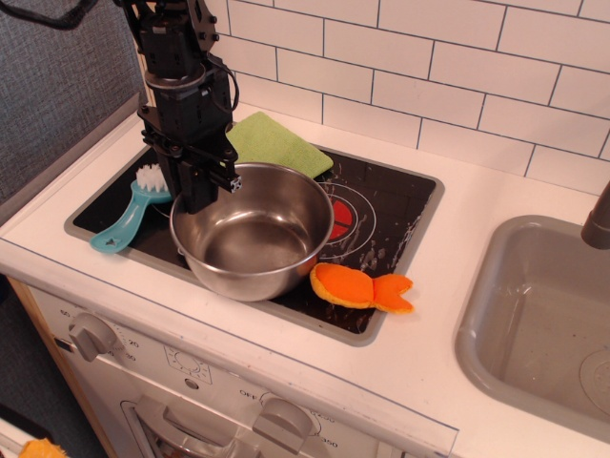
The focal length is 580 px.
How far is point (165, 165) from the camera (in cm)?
43.2
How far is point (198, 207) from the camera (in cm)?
43.8
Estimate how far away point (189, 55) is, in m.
0.371
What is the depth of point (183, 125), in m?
0.395
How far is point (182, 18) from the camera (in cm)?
36.6
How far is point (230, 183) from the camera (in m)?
0.403
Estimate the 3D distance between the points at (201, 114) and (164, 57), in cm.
4.8
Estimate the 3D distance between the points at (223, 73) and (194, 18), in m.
0.054
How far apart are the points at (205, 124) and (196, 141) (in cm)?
1.5
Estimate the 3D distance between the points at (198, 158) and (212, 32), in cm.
8.6
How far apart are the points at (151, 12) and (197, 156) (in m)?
0.098
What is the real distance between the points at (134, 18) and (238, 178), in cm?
12.2
